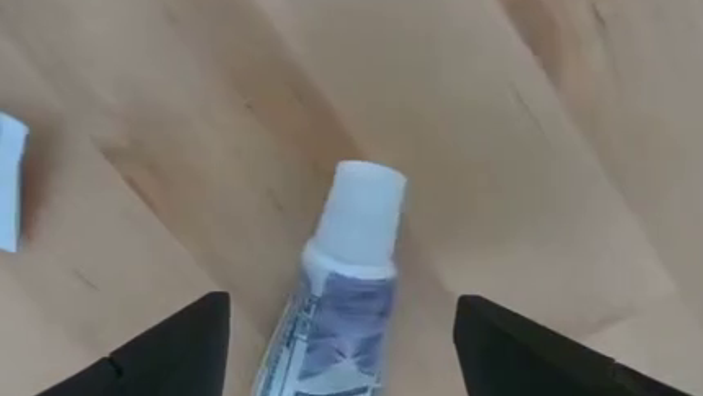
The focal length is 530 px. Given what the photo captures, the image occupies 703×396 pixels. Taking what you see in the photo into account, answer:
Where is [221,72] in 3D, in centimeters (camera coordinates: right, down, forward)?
(-3.0, -2.9, 12.1)

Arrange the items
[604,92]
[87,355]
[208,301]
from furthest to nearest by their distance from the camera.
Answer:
1. [87,355]
2. [604,92]
3. [208,301]

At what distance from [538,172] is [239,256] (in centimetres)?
7.5

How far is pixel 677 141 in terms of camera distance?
126 mm

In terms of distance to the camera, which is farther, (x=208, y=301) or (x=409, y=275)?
(x=409, y=275)

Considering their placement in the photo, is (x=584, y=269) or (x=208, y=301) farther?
(x=584, y=269)

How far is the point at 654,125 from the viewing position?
12.5cm

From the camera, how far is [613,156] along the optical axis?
127 millimetres

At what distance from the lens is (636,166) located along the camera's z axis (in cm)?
12.8

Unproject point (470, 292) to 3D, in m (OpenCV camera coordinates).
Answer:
(0.030, 0.024, 0.137)

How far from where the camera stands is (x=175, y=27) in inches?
4.66

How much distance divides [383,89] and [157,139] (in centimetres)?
5.5

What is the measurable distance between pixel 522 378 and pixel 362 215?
0.151 ft

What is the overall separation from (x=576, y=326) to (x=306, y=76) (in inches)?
3.63

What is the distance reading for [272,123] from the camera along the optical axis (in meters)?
0.125

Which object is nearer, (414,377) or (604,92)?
(604,92)

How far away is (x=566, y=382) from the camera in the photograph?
0.070 metres

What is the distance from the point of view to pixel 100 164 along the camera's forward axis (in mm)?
128

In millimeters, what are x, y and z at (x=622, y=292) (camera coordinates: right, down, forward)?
(66, 23, 137)

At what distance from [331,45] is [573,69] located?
2.08 inches

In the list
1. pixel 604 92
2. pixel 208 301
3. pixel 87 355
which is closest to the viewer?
pixel 208 301

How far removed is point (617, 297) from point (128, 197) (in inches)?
4.91

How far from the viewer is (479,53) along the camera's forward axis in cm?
12.0
